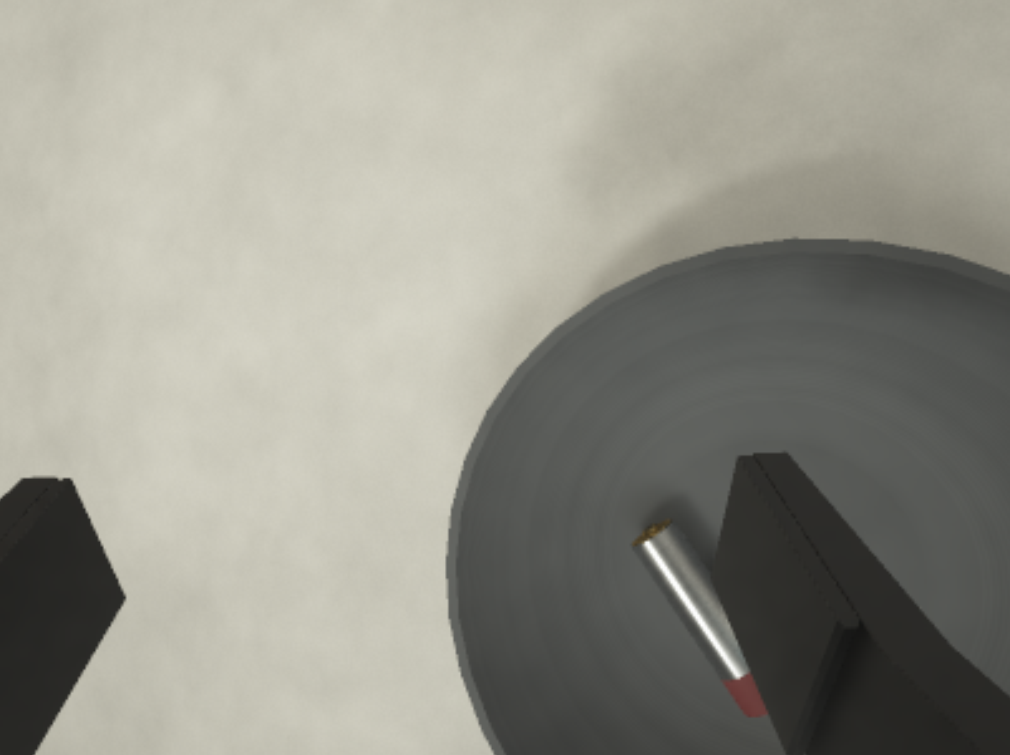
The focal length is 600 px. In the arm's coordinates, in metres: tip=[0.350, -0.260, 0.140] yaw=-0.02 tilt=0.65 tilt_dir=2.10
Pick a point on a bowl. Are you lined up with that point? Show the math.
Bowl: at (935, 461)
Going straight down, the gripper lands at: (576, 440)
Offset right in the picture ~ 0.089 m
Offset up in the picture ~ -0.006 m
Picture right, in the arm's axes = (cos(yaw), sin(yaw)) = (cos(-0.02), sin(-0.02)) = (1.000, -0.020)
Picture up, in the arm's axes = (-sin(yaw), cos(yaw)) = (0.020, 1.000)
Move = offset right * picture right + offset up * picture up = 0.089 * (1.000, -0.020) + (-0.006) * (0.020, 1.000) = (0.089, -0.008) m
Target = tip + move = (0.350, -0.260) + (0.089, -0.008) = (0.439, -0.268) m
Distance to move = sqrt(0.089**2 + (-0.008)**2) = 0.089 m
Lined up (within 0.02 m)? 0.089 >= 0.02, so no
